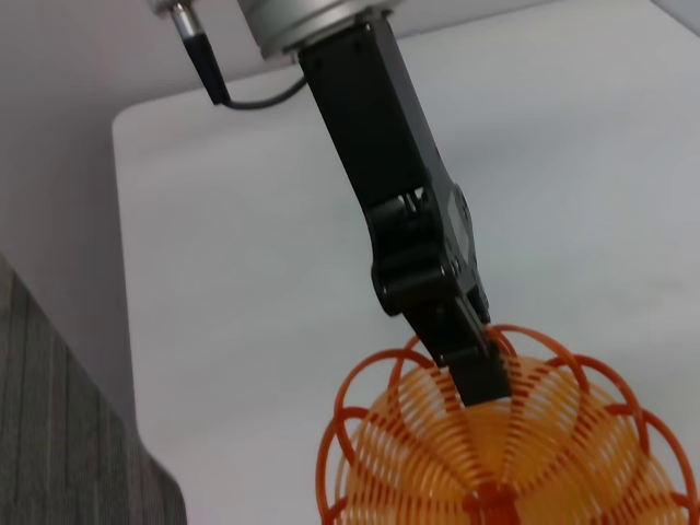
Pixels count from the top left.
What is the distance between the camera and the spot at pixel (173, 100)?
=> 58.6cm.
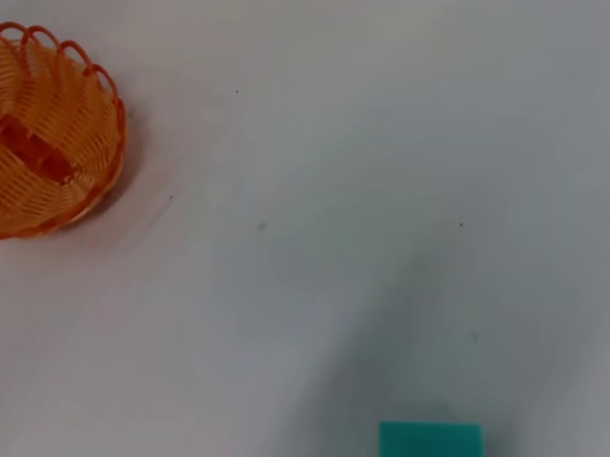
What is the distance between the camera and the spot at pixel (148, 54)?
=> 34.5cm.
